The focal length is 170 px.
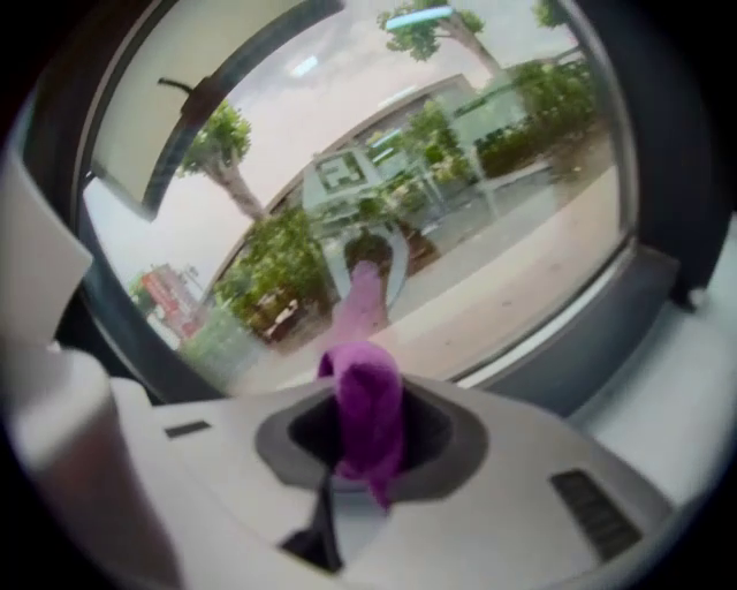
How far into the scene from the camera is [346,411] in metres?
0.071

